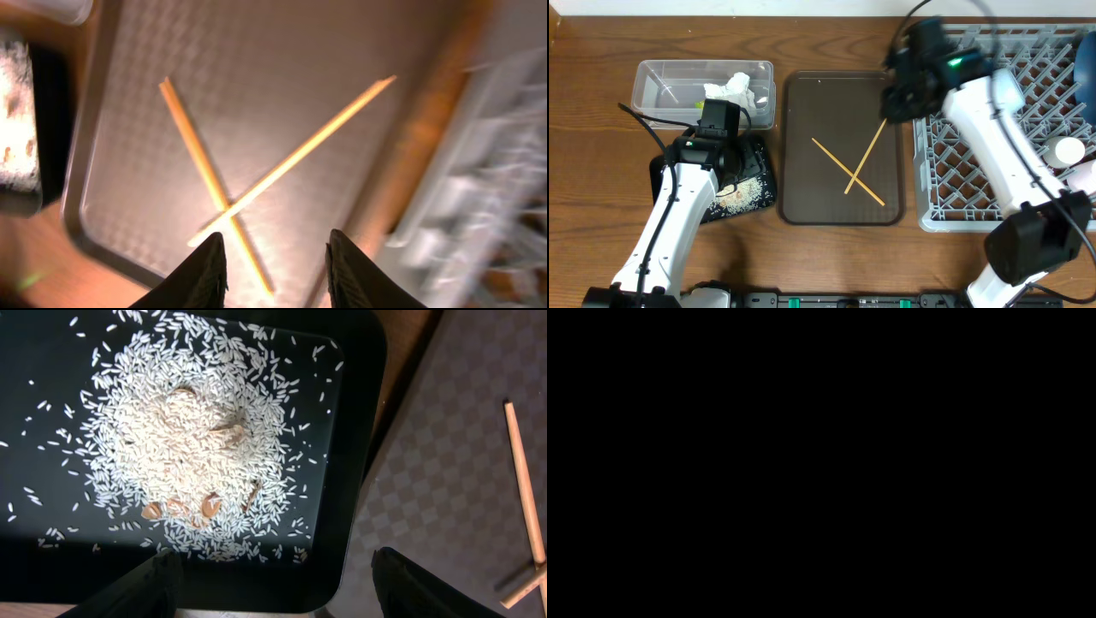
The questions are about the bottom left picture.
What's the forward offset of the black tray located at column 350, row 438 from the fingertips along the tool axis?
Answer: 9.3 cm
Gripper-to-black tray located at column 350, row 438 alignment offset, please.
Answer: 4.8 cm to the right; 1.0 cm up
